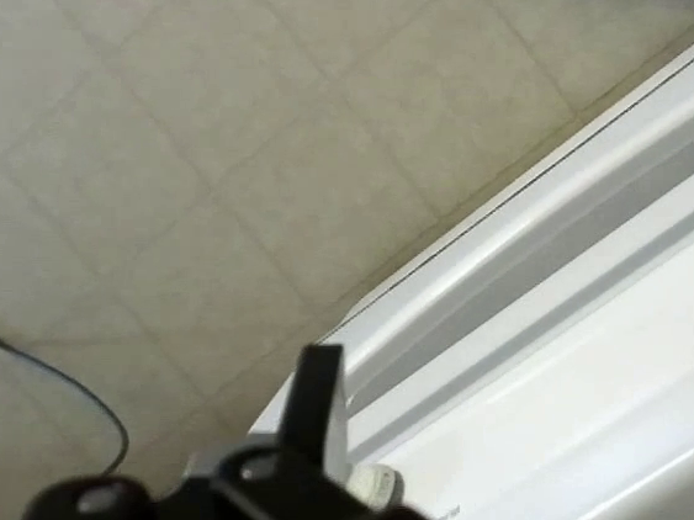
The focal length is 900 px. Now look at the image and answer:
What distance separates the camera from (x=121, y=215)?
4.551 ft

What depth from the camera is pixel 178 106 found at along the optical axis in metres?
1.314

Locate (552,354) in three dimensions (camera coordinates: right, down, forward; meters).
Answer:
(0.087, 0.040, 0.374)

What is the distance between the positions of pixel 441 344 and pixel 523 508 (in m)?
0.161

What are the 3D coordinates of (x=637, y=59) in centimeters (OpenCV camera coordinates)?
(36.6, -25.2, 111.2)

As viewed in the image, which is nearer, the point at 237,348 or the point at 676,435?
the point at 676,435

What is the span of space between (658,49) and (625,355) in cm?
87.6

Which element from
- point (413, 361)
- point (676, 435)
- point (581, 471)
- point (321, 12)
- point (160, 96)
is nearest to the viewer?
point (676, 435)

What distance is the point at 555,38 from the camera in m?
1.135

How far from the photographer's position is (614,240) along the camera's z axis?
1.338 feet

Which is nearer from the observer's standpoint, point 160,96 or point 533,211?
point 533,211

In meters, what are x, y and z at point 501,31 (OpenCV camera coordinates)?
(0.199, -0.295, 1.152)

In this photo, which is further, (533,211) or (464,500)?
(533,211)

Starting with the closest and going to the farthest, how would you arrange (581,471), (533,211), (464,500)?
1. (581,471)
2. (464,500)
3. (533,211)

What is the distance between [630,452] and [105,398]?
1.300 m

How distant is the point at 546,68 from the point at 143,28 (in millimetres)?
566

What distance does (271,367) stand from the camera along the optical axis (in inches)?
54.29

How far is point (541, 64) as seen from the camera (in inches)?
45.20

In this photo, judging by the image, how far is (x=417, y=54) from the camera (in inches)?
46.91

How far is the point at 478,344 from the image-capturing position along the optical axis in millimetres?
434

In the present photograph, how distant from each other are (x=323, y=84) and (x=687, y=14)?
480 mm

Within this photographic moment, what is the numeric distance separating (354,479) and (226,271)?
0.998 meters

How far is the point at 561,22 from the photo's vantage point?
1128 mm
